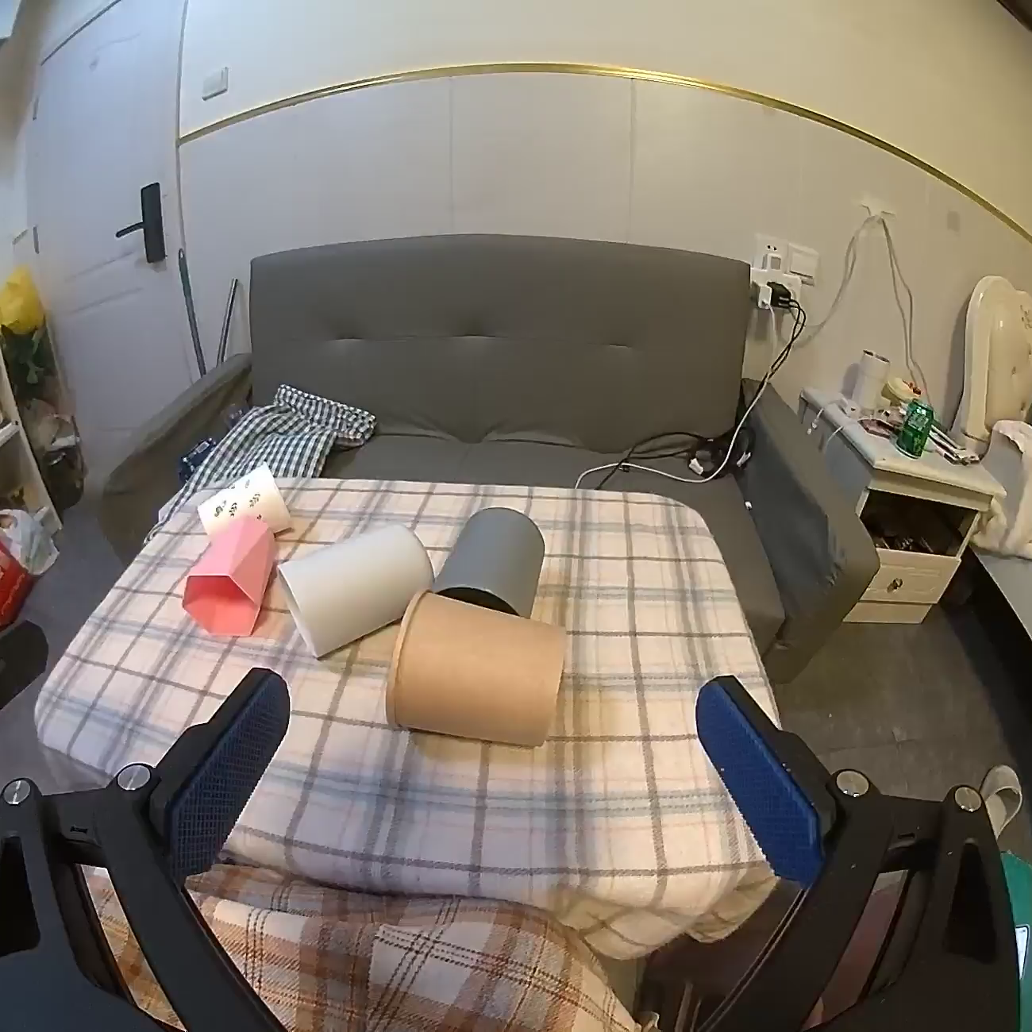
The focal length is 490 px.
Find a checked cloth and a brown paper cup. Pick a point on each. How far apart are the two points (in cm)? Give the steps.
Checked cloth: at (612, 825), depth ~ 23.6 cm
Brown paper cup: at (471, 671), depth ~ 24.7 cm
Gap in the image plane ~ 12.3 cm
Depth gap = 24.7 - 23.6 = 1.1 cm
Distance = sqrt(gap in the image plane**2 + depth gap**2) = sqrt(12.3**2 + 1.1**2) = 12.3 cm
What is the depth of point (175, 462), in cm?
90.4
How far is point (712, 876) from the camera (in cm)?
20.4
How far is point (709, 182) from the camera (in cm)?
78.9
